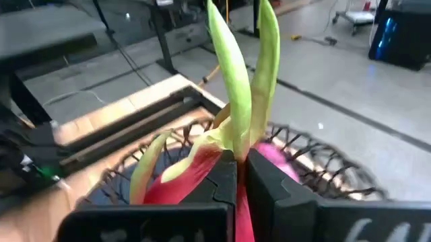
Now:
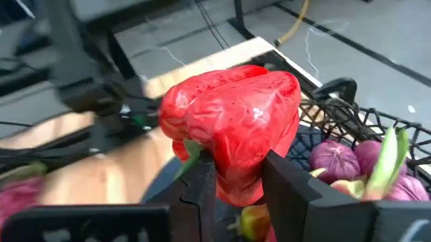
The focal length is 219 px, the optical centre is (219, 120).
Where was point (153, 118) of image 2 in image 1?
[65, 166]
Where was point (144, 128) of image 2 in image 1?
[54, 177]
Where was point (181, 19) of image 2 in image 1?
[107, 61]
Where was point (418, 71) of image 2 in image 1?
[319, 95]
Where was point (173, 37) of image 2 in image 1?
[99, 80]
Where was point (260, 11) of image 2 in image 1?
[187, 52]
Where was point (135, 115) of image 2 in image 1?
[40, 166]
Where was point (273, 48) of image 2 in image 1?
[190, 83]
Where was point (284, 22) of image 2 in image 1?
[209, 61]
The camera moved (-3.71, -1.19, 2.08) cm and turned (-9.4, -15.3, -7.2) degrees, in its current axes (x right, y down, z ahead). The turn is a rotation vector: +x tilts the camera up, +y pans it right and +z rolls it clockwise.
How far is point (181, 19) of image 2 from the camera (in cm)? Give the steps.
Same point in image 1: (107, 61)
Lens distortion: small
With the camera's turn undone = (107, 61) rotated by (9.4, 15.3, 7.2) degrees = (179, 18)
Shift in x = 179 - 181 = -2 px, too small to triangulate
Depth by eye ≈ 297.8 cm
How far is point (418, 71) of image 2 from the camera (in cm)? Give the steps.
Same point in image 1: (319, 95)
Lens distortion: small
With the camera's turn undone = (319, 95) rotated by (9.4, 15.3, 7.2) degrees = (412, 69)
Shift in x = 412 - 418 = -6 px, too small to triangulate
Depth by eye ≈ 154.5 cm
